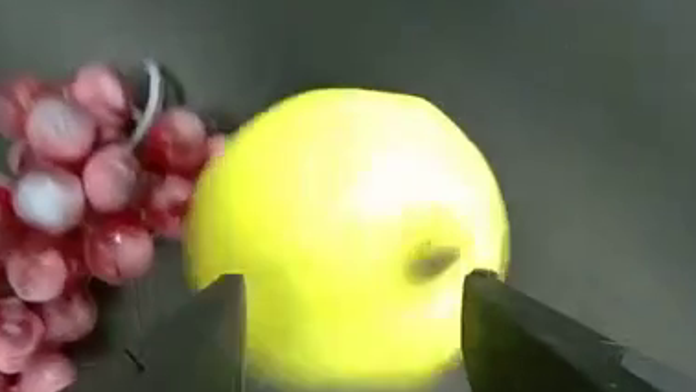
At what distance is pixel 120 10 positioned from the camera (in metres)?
0.204

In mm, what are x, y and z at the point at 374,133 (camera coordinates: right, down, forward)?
(5, -13, 124)

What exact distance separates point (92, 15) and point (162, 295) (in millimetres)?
101

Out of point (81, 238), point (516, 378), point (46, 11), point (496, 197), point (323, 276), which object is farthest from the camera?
point (46, 11)

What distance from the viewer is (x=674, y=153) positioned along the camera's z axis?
8.26 inches

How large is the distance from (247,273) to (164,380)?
54 mm

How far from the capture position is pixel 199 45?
0.205 metres

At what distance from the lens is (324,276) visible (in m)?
0.116

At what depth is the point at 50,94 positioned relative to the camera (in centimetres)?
17.3

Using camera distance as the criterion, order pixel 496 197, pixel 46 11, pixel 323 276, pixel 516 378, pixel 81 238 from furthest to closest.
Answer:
1. pixel 46 11
2. pixel 81 238
3. pixel 496 197
4. pixel 323 276
5. pixel 516 378

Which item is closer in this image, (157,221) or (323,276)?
(323,276)

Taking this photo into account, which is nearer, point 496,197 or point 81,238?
point 496,197

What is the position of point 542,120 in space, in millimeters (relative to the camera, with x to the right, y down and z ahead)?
(65, -26, 209)

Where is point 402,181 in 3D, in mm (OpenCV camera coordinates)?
(10, -3, 120)

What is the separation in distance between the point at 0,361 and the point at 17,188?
0.056 m

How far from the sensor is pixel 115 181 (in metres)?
0.165

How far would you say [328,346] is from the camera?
11.8 centimetres

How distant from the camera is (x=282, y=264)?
11.7 cm

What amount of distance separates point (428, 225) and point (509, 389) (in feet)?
0.130

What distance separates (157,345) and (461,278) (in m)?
0.066

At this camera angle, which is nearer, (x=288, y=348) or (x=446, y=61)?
(x=288, y=348)

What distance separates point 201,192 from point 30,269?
0.070 m

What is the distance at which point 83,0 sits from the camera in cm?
20.3
